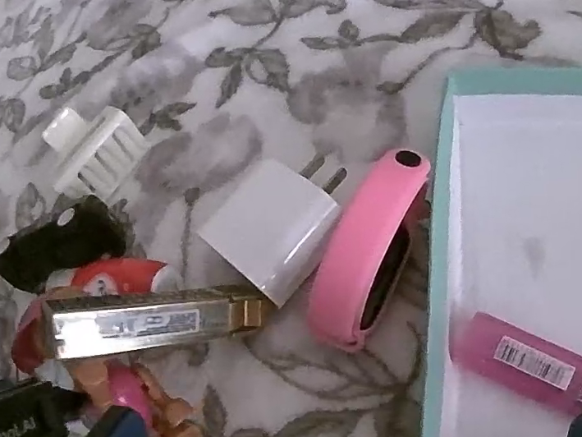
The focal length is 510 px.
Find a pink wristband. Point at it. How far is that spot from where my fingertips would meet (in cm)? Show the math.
Where the fingertips would meet: at (357, 401), depth ≈ 12.9 cm
Pink wristband: at (368, 258), depth ≈ 14.3 cm
Ahead = object depth − fingertip depth = 14.3 − 12.9 = 1.4 cm
Right of the fingertips ≈ 0.3 cm
Down from the fingertips ≈ -3.7 cm
Distance = √(ahead² + right² + down²) = √(1.4² + 0.3² + (-3.7)²) = 4.0 cm
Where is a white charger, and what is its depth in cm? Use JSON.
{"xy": [270, 233], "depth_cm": 17.6}
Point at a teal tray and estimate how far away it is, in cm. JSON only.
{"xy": [430, 422], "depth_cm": 13.8}
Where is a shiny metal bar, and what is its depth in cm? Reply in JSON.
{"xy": [154, 319], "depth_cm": 15.1}
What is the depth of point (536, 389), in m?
0.149
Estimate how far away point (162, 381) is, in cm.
19.1
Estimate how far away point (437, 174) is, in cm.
16.7
